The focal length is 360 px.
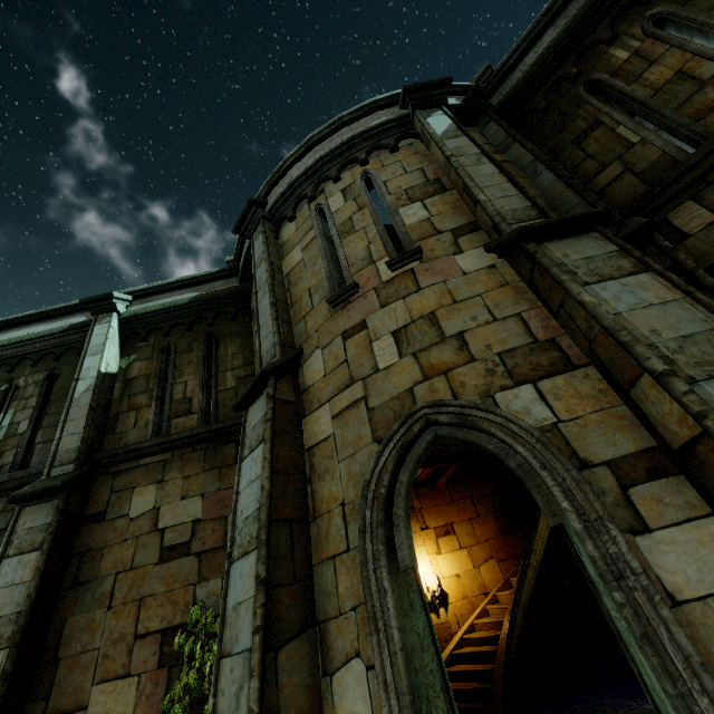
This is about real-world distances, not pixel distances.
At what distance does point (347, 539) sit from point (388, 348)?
6.96ft

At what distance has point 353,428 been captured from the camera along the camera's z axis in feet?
13.4

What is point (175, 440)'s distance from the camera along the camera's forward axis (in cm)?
663

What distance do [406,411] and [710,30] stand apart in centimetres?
631

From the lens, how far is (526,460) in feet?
9.90

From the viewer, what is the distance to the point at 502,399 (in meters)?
3.39

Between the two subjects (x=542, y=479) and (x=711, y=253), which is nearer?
(x=542, y=479)

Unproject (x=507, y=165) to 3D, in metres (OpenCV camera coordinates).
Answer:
(2.47, -3.15, 5.87)

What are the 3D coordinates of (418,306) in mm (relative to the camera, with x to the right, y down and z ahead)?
(772, -633, 4453)

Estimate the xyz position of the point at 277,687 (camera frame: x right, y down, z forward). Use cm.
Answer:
(-66, 272, 294)

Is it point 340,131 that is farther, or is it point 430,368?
point 340,131

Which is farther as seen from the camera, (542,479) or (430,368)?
(430,368)

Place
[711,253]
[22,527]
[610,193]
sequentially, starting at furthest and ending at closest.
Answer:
1. [22,527]
2. [610,193]
3. [711,253]

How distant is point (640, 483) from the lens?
2695 millimetres

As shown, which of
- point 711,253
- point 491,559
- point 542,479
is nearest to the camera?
point 542,479

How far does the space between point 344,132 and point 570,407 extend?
6507 mm

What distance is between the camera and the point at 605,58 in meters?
5.61

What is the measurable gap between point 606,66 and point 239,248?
7.64 meters

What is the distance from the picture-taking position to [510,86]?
6.84m

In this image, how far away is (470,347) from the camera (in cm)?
384

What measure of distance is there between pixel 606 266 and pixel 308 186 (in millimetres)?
5549

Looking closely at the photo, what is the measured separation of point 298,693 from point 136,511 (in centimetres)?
437

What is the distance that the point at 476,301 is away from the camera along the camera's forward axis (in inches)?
165
